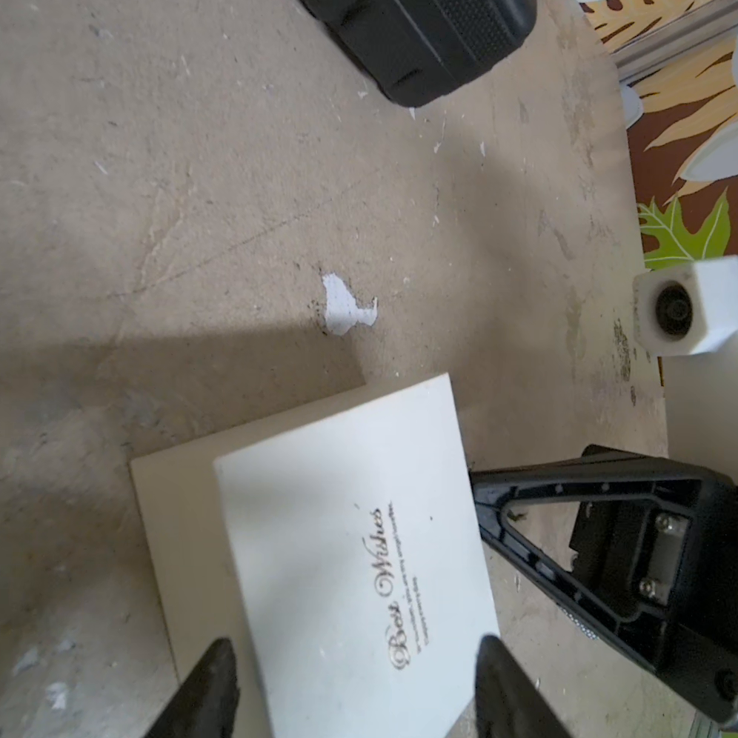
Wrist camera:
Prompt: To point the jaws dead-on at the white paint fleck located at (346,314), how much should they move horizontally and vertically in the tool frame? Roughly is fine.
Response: left: 1 cm, then up: 3 cm

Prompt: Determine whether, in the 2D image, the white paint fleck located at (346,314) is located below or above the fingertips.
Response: above

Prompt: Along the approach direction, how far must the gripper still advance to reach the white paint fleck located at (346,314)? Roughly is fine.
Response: roughly 11 cm

